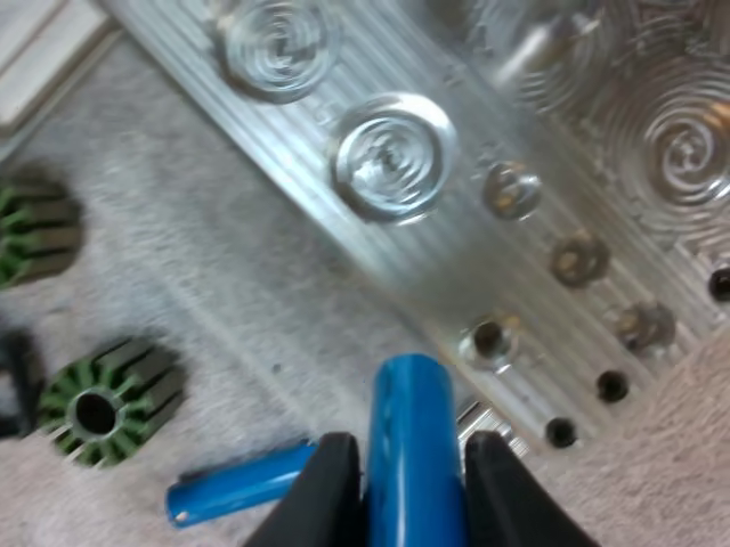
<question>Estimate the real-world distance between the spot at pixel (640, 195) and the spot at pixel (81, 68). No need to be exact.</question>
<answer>211 mm</answer>
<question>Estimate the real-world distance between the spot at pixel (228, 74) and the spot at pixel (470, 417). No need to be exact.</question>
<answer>151 mm</answer>
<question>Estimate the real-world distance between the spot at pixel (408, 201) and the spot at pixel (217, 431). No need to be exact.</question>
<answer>136 mm</answer>
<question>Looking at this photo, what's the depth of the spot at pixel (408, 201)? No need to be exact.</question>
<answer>221 mm</answer>
